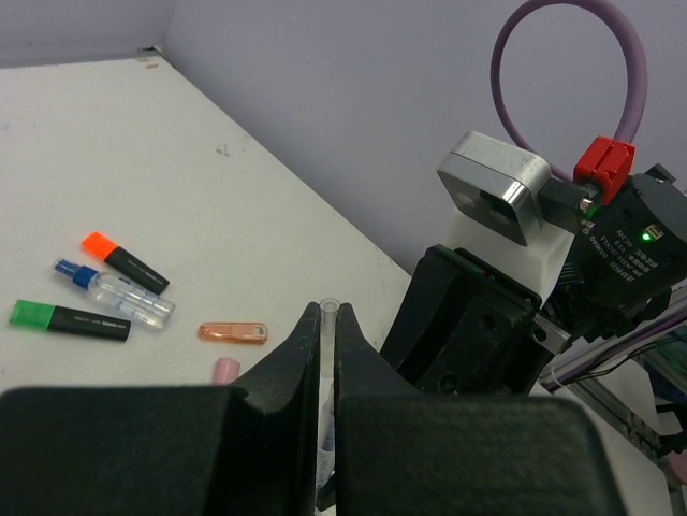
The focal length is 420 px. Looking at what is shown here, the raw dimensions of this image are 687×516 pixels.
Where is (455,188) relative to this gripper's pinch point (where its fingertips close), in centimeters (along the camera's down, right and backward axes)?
(-5.6, 5.4, -3.3)

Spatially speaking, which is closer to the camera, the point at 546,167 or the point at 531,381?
the point at 546,167

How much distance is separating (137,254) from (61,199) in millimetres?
115

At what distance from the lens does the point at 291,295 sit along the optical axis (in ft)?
2.031

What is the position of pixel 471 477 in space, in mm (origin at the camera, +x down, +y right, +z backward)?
(16, 9, -30)

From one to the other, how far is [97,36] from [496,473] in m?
0.936

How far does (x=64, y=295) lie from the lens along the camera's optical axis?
44.7 centimetres

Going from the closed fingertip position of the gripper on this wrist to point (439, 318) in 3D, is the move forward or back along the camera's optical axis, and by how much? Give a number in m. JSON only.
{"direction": "forward", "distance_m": 0.053}

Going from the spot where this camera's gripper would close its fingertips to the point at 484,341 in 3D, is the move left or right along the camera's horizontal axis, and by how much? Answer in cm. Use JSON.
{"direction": "right", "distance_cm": 6.6}

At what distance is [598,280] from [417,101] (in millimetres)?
559

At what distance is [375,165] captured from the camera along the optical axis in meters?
0.789

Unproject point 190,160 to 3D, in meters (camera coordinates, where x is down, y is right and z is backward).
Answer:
(-0.165, -0.262, -0.685)

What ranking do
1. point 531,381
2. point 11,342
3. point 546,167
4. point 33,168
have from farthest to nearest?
point 33,168 > point 11,342 > point 531,381 > point 546,167

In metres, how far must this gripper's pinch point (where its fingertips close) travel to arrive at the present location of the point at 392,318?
0.566

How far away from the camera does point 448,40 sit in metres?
0.646

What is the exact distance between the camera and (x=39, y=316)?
40.7cm

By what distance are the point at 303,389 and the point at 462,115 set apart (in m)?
0.690

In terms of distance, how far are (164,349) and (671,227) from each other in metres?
0.466

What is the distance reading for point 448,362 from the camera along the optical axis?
188 millimetres

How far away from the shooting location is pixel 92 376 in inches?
16.25

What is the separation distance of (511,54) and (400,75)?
17.7 centimetres

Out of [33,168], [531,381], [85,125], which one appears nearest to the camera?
[531,381]

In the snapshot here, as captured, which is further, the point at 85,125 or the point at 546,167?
the point at 85,125

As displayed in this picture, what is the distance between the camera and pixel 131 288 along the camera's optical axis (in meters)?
0.462

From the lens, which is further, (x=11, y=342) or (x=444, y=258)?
(x=11, y=342)

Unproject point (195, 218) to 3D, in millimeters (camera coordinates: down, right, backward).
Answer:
(-62, -226, -613)

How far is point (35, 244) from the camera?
1.523 ft
